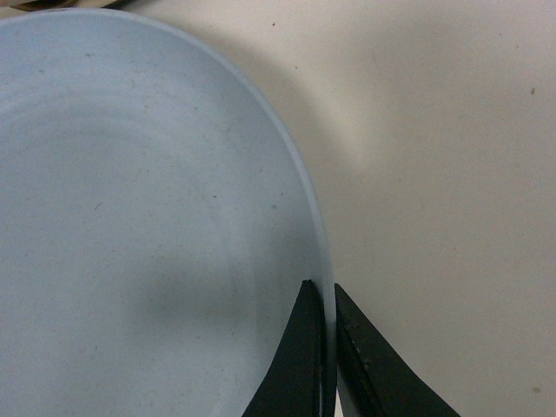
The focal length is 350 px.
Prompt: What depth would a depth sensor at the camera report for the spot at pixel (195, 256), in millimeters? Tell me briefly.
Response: Roughly 120 mm.

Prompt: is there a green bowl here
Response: no

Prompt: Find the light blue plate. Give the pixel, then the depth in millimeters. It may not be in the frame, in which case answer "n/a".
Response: (148, 218), 125 mm

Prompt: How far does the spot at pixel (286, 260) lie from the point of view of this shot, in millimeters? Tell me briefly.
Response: Looks like 112 mm.

